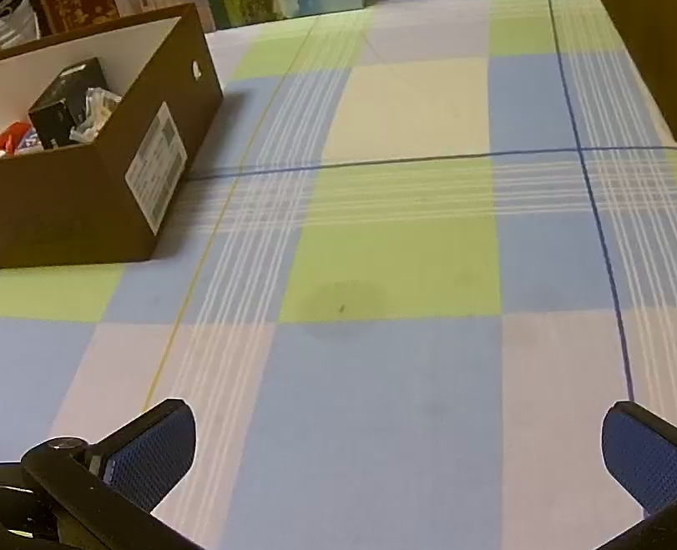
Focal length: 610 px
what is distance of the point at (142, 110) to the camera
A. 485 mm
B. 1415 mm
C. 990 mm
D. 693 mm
A
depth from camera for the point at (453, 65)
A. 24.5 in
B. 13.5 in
A
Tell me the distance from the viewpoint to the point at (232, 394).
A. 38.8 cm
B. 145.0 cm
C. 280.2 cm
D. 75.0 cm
A
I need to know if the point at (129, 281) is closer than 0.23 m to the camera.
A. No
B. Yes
A
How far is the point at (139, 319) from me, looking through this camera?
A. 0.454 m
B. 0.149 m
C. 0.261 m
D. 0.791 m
A
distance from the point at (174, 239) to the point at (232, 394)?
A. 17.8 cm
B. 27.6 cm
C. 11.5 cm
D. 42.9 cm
A
